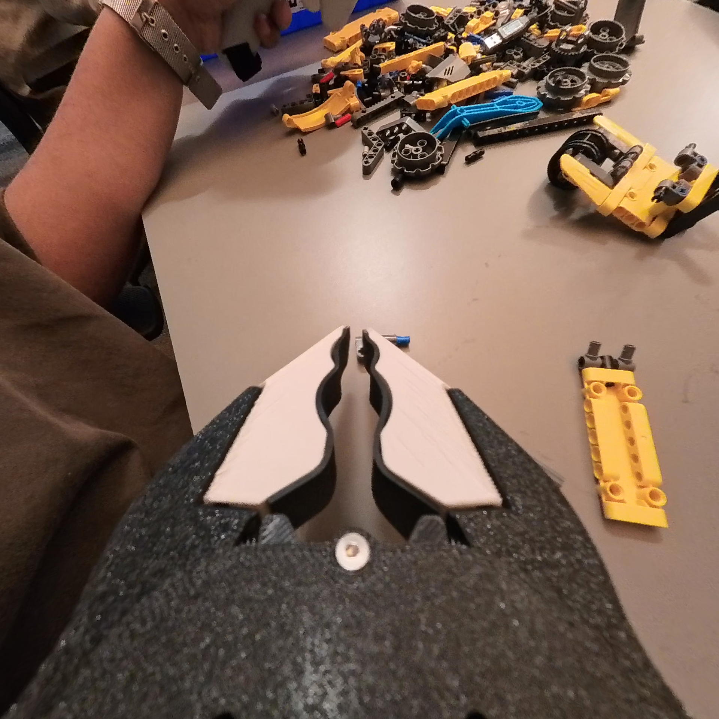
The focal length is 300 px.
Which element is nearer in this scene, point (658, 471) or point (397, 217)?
point (658, 471)

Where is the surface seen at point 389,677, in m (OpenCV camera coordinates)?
(0.004, 0.041, 0.039)

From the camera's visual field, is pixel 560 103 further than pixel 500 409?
Yes

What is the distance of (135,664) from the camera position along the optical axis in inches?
1.58

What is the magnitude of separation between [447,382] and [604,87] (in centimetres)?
29.9

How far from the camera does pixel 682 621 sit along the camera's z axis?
122mm

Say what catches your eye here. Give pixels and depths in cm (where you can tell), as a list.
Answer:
- partly built yellow model (638, 182): 19.7 cm
- small grey connector (358, 347)
- blue pin (400, 340)
- yellow panel (618, 439): 15.0 cm

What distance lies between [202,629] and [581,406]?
0.599 feet

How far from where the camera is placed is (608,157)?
0.21 meters

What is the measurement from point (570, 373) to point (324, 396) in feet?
0.48

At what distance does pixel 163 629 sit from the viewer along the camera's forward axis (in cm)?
4.3

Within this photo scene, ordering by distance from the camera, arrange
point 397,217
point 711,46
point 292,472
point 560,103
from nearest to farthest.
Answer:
point 292,472, point 397,217, point 560,103, point 711,46

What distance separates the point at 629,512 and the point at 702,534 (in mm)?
34

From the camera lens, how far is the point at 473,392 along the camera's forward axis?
0.17m

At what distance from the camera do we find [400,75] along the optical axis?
11.20 inches

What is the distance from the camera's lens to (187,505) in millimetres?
63

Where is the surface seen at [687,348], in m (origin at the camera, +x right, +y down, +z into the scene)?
(0.182, -0.006, 0.168)

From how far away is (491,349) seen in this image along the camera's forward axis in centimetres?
17.6
